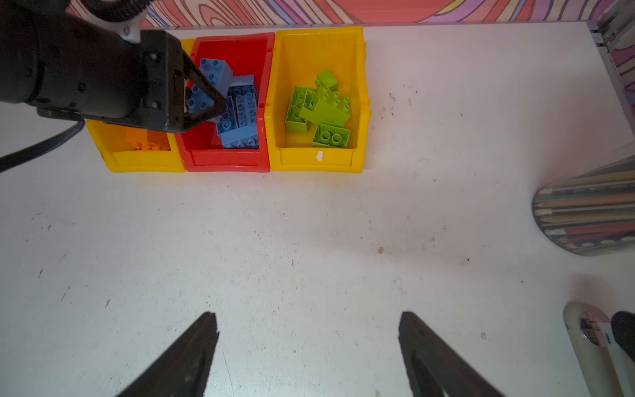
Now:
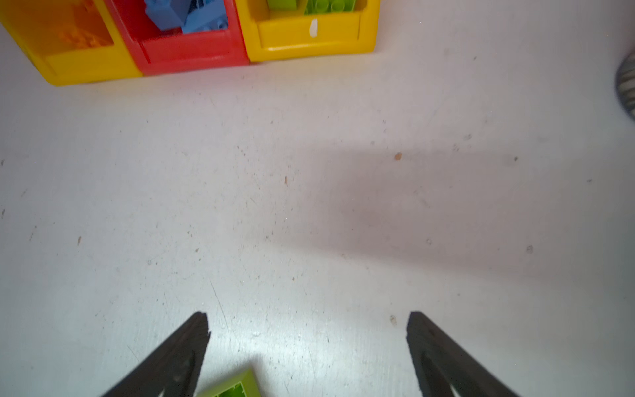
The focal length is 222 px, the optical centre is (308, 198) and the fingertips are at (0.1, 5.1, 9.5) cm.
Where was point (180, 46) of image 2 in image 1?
[220, 156]
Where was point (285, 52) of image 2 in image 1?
[298, 167]
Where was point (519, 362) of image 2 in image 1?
out of view
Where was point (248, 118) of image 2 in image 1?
[265, 209]
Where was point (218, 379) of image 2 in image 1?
out of view
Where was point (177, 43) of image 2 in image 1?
[218, 154]
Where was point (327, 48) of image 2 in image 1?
[328, 168]
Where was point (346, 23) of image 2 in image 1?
[343, 155]
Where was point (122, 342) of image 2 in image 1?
out of view
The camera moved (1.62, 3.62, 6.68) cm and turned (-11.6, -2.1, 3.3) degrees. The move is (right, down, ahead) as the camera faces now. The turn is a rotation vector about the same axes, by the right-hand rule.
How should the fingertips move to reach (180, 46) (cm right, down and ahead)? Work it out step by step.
In image 1: (220, 156)
Lens distortion: small, but non-square pixels can throw off triangulation
Depth by eye ≈ 22.3 cm
Right of the camera ≈ -12.8 cm
Down from the camera ≈ -14.2 cm
Offset = (right, down, depth) - fingertips = (-12.8, -14.2, 22.3) - (0.1, 5.1, 9.5) = (-12.9, -19.3, 12.8) cm
Between the fingers? no
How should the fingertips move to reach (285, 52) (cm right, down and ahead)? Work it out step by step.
In image 1: (298, 167)
Lens distortion: small, but non-square pixels can throw off triangulation
Depth by eye ≈ 21.8 cm
Right of the camera ≈ -2.2 cm
Down from the camera ≈ -13.3 cm
Offset = (right, down, depth) - fingertips = (-2.2, -13.3, 21.8) - (0.1, 5.1, 9.5) = (-2.3, -18.4, 12.3) cm
Between the fingers? no
